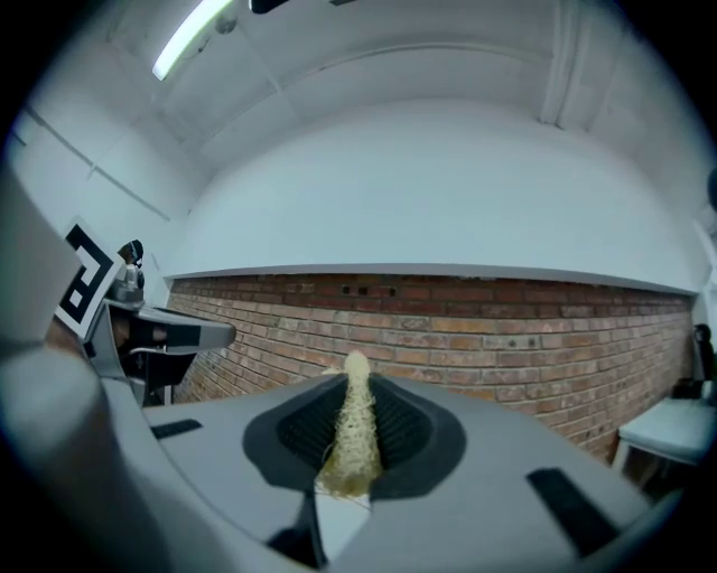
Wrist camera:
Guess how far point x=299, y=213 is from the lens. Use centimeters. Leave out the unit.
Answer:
74.3
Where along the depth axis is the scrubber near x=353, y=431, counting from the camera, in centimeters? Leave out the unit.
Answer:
8.4
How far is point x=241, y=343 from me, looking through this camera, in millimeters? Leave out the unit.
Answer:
772
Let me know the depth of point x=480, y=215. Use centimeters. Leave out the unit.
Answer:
49.8
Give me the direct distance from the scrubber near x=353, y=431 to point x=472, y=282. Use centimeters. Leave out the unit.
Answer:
65.2
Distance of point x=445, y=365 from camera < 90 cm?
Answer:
Yes.
